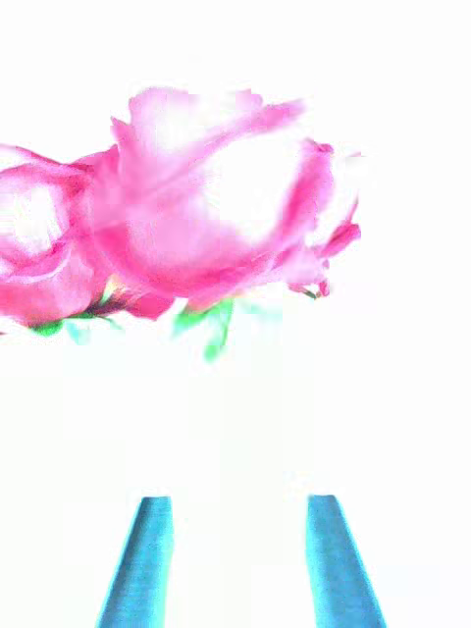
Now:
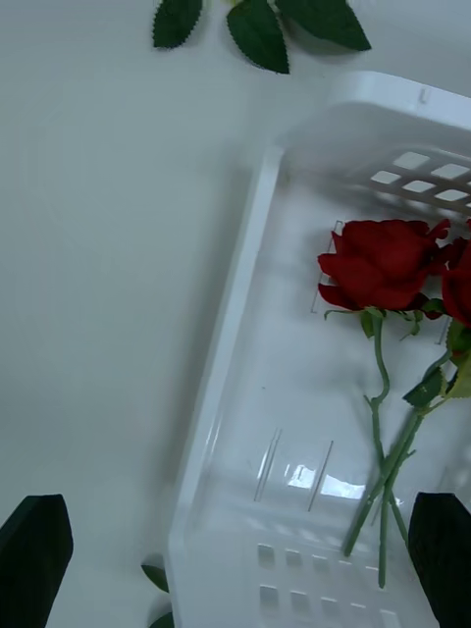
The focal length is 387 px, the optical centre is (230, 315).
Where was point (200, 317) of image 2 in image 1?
out of view
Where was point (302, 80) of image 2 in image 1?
out of view
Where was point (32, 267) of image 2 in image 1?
out of view
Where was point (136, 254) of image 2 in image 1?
out of view
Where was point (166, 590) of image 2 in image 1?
out of view
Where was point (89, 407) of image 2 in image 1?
out of view
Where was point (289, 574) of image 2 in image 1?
out of view
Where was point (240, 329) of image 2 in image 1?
out of view
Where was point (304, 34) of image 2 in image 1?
out of view
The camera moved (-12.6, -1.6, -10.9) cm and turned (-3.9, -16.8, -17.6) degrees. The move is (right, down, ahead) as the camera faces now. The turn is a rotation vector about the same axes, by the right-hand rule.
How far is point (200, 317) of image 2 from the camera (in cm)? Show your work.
Match in image 1: out of view, so can't triangulate
Depth by eye: about 32.2 cm
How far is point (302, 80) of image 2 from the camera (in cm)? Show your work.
Match in image 1: out of view, so can't triangulate
Depth by eye: about 28.8 cm
